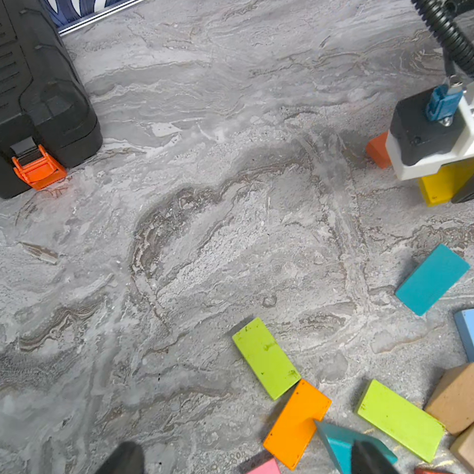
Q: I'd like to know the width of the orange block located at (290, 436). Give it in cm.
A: Maybe 3.0 cm.
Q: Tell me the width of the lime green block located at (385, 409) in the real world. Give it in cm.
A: Around 2.9 cm, I'd say.
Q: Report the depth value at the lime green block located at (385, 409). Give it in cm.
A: Estimated at 27.0 cm.
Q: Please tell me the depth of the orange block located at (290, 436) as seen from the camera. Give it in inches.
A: It's 10.5 in away.
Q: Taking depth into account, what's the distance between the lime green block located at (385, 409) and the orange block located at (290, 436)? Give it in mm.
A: Around 78 mm.
